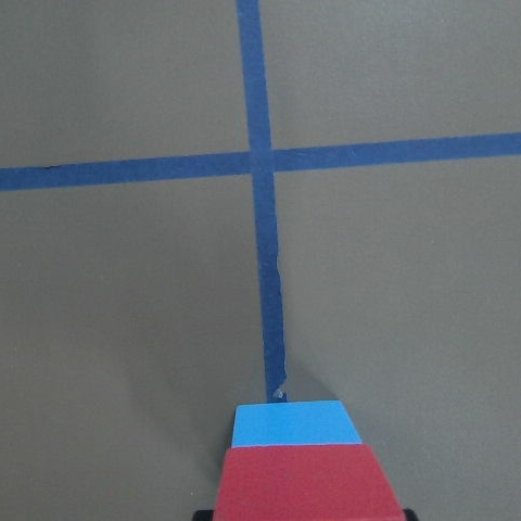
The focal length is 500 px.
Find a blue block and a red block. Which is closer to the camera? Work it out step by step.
Blue block: pixel (295, 424), depth ~ 19.9 cm
Red block: pixel (306, 482), depth ~ 14.9 cm
Compare the depths: 14.9 < 19.9
Closer to the camera: red block
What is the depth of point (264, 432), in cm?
19.2
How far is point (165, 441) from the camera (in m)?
0.232
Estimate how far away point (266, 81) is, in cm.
22.4
